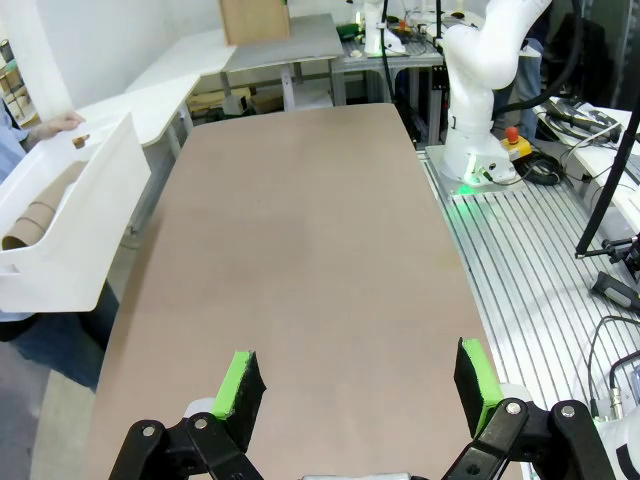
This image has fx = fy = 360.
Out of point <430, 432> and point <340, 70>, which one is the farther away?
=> Point <340, 70>
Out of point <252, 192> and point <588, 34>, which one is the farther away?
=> Point <588, 34>
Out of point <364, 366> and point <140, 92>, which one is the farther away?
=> Point <140, 92>
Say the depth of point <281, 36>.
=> 2.04 metres
